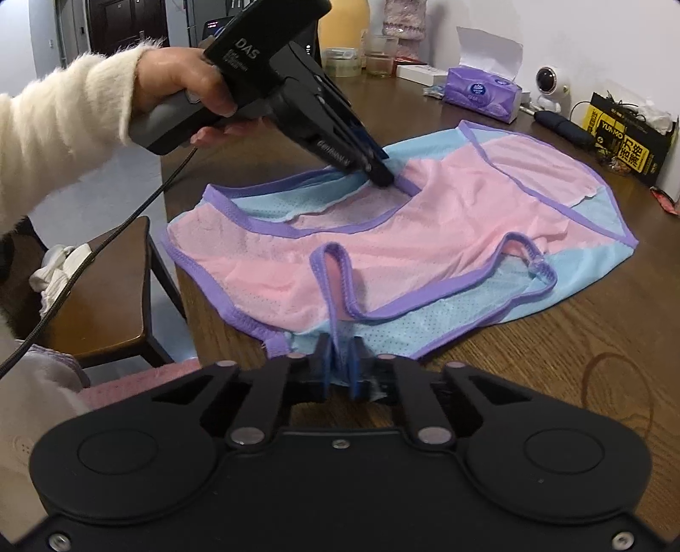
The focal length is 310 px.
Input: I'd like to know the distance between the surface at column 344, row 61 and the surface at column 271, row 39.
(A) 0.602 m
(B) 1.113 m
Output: (A)
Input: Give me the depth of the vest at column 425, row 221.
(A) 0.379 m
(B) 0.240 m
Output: (B)
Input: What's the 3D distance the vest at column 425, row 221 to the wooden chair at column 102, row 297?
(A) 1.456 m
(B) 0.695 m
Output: (B)
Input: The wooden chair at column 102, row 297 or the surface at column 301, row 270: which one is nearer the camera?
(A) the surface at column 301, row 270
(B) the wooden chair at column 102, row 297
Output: (A)
